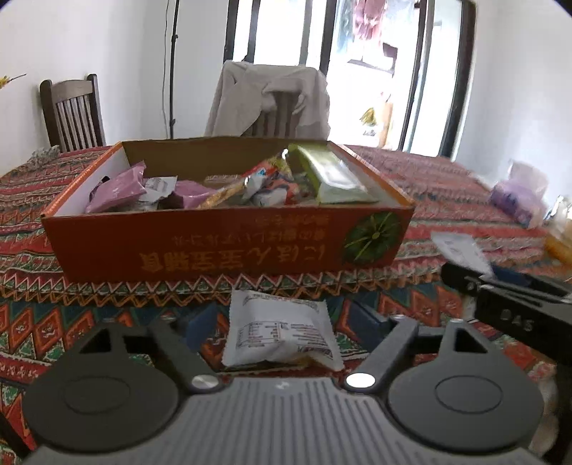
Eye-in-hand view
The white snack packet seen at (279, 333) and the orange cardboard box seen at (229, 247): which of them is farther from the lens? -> The orange cardboard box
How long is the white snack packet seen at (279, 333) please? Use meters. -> 0.065 meters
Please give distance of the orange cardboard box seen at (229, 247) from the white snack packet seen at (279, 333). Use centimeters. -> 8.1 centimeters
